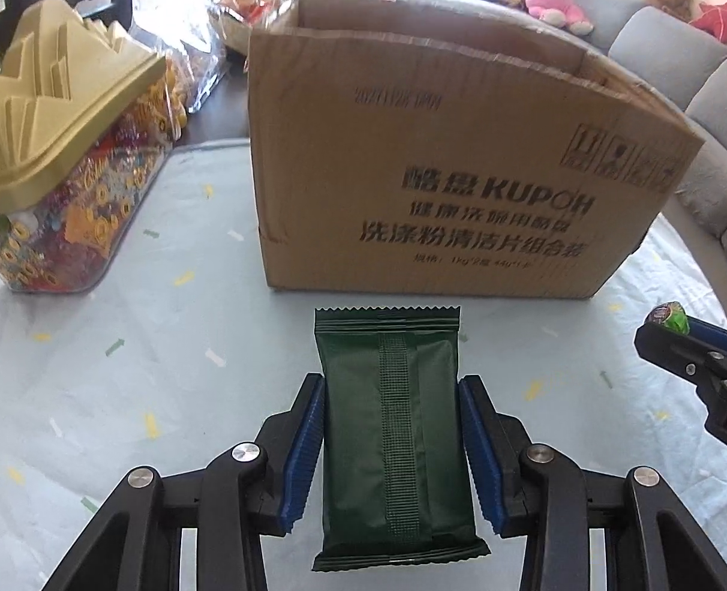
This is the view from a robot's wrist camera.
Range to the surface at [612, 11]?
Options: 125.9 cm | 79.6 cm
125.9 cm
Do you think the surface at [127, 313] or the dark green snack packet at [394, 435] is closer to the camera?
Options: the dark green snack packet at [394, 435] | the surface at [127, 313]
the dark green snack packet at [394, 435]
How far away does the surface at [345, 519] sit from the point where this was shot?
Options: 9.2 cm | 15.5 cm | 3.3 cm | 5.5 cm
9.2 cm
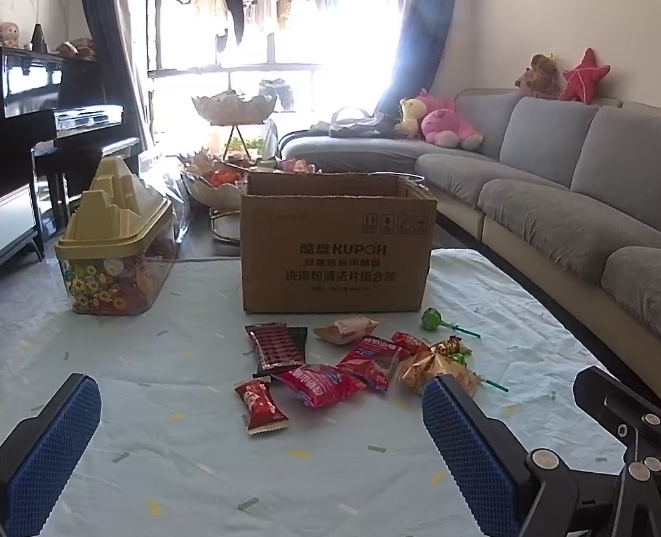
Range to the table at [203, 533]?
Options: 20.6 cm | 4.1 cm | 12.0 cm | 7.0 cm
20.6 cm
Do you think the dark chocolate bar at [276, 346] or the surface at [148, 93] is closer to the camera?
Options: the surface at [148, 93] | the dark chocolate bar at [276, 346]
the dark chocolate bar at [276, 346]
How far away does the open cardboard box at [336, 247] sit from the point where this was shot?
Options: 45.0 cm | 21.6 cm | 10.4 cm | 93.7 cm
45.0 cm
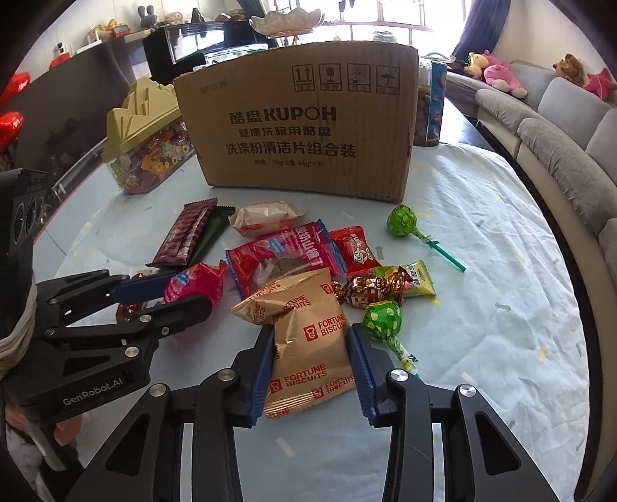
Range to the pale tablecloth at [482, 239]?
Options: 17.8 cm | 66.4 cm | 27.6 cm | 42.8 cm
17.8 cm
Do you think the open cardboard box at [305, 135] or the lidded candy tub at [143, 155] is closer to the camera?
Options: the open cardboard box | the lidded candy tub
the open cardboard box
How far away does the tan fortune-biscuit packet at [309, 340] sit from the point where this was shot?
Options: 15.8 cm | 35.3 cm | 10.6 cm | 23.6 cm
10.6 cm
